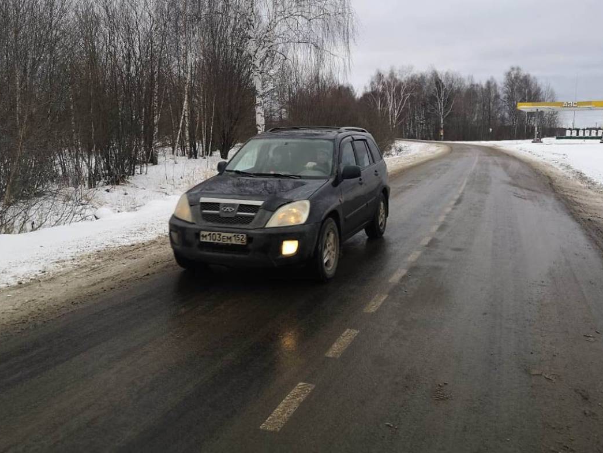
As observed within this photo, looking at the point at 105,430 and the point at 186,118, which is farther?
the point at 186,118

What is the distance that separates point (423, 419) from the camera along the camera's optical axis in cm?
314

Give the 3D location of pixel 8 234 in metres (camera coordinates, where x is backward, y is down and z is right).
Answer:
(-8.32, 0.13, -4.70)

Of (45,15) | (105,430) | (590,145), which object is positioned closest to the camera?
(105,430)

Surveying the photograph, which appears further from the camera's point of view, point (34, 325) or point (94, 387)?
point (34, 325)

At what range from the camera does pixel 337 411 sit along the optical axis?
3.21m

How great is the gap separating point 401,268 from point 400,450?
3871 millimetres

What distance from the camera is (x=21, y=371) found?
3.78m

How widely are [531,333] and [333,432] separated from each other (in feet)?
7.78

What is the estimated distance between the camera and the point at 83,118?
44.7 ft

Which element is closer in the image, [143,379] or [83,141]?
[143,379]

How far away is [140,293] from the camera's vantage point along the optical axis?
563 centimetres

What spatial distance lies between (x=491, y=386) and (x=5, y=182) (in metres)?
8.98

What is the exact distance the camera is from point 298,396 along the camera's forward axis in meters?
3.39

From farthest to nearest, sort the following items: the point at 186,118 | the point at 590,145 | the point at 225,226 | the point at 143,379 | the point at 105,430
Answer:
1. the point at 590,145
2. the point at 186,118
3. the point at 225,226
4. the point at 143,379
5. the point at 105,430

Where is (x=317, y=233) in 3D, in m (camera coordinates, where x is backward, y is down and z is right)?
(-5.71, 0.07, 0.17)

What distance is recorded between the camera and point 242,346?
422 cm

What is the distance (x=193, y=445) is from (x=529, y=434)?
1933 mm

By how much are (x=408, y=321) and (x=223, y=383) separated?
1.94 meters

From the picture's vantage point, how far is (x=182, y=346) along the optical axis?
13.8 ft

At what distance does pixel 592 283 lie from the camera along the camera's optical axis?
19.2 feet

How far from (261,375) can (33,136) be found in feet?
26.9

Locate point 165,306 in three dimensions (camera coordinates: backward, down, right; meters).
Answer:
(-5.20, 0.80, -1.36)
